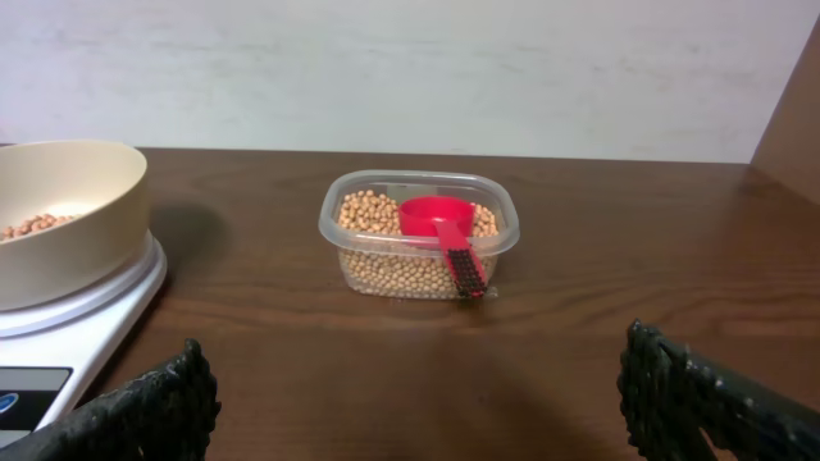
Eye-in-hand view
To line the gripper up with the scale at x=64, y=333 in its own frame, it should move 23.2 centimeters to the left and 11.0 centimeters down.
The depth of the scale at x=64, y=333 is 27.9 centimeters.
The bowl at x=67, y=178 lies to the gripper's left.
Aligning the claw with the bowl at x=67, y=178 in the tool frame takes 29.5 centimeters to the left and 3.8 centimeters down.
